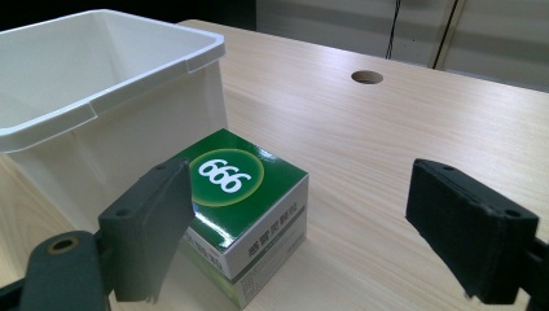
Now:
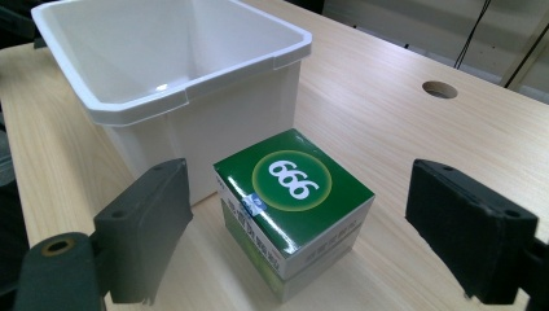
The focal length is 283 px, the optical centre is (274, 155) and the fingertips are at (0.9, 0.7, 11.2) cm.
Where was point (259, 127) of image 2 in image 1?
[190, 136]
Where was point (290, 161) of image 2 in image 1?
[221, 159]
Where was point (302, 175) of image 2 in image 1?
[233, 170]
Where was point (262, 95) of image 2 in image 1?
[183, 101]
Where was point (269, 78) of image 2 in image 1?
[188, 83]
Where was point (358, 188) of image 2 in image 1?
[290, 171]
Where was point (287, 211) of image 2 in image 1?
[221, 206]
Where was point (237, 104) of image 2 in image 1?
[157, 113]
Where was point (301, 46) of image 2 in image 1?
[213, 46]
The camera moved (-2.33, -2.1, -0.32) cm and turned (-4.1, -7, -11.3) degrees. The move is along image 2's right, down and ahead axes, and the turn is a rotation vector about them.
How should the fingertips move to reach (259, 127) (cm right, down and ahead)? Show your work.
In image 1: (190, 136)
Lens distortion: small
With the camera's turn undone = (190, 136) rotated by (4.1, 7, 11.3) degrees = (233, 104)
Parallax in x = 233 - 259 = -26 px
Pixels from centre = 233 - 274 = -41 px
Depth = (focal length * move right - pixels from centre * move ahead) / parallax = (283 * (-2.33) - (-41) * (-0.32)) / (-26) = (-659.39 - 13.12) / (-26) = -672.51 / (-26) = 25.9 cm
Right of the camera = (x - centre x) * depth / focal length = (259 - 274) * 25.9 / 283 = -1.4 cm
Down from the camera = (y - centre y) * depth / focal length = (127 - 155) * 25.9 / 283 = -2.6 cm
Offset = (right, down, depth) - fingertips = (-1.4, -2.6, 25.9) - (0.9, 0.7, 11.2) = (-2.3, -3.3, 14.7) cm
If I closed now, would that point be between the fingertips? no
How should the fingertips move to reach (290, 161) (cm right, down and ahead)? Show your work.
In image 1: (221, 159)
Lens distortion: small
With the camera's turn undone = (221, 159) rotated by (4.1, 7, 11.3) degrees = (258, 132)
Parallax in x = 258 - 290 = -32 px
Pixels from centre = 258 - 274 = -16 px
Depth = (focal length * move right - pixels from centre * move ahead) / parallax = (283 * (-2.33) - (-16) * (-0.32)) / (-32) = (-659.39 - 5.12) / (-32) = -664.51 / (-32) = 20.8 cm
Right of the camera = (x - centre x) * depth / focal length = (290 - 274) * 20.8 / 283 = 1.2 cm
Down from the camera = (y - centre y) * depth / focal length = (161 - 155) * 20.8 / 283 = 0.4 cm
Offset = (right, down, depth) - fingertips = (1.2, 0.4, 20.8) - (0.9, 0.7, 11.2) = (0.3, -0.3, 9.6) cm
If I closed now, would that point be between the fingertips? no
